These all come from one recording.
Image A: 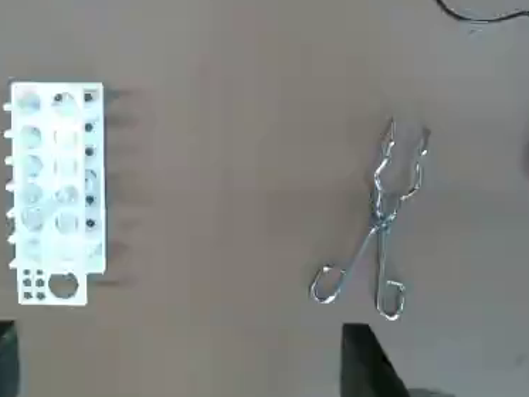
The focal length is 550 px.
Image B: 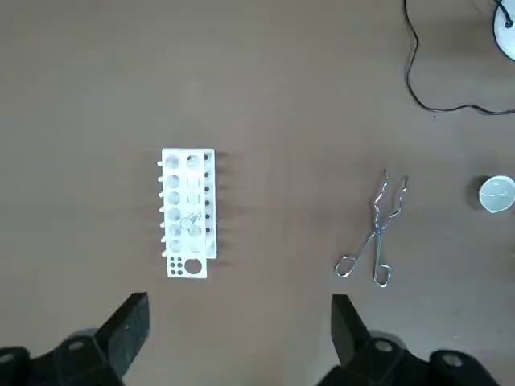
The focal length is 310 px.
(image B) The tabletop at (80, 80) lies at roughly 58.7 centimetres from the camera.
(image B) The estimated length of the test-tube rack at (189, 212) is 22.5 centimetres.
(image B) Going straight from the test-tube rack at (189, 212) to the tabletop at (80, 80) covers 33.8 centimetres.
